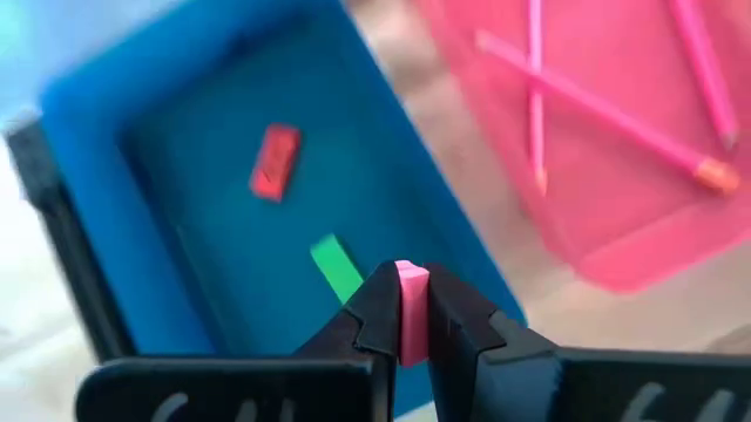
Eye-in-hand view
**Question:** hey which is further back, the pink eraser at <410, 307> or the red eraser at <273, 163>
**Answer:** The red eraser

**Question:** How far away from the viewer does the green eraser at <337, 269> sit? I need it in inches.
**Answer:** Around 10.0 in

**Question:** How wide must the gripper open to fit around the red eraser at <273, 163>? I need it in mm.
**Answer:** Around 26 mm

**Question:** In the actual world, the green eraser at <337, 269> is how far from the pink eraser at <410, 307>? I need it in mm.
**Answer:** Around 169 mm

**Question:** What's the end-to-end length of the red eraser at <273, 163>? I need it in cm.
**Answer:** Around 5.2 cm

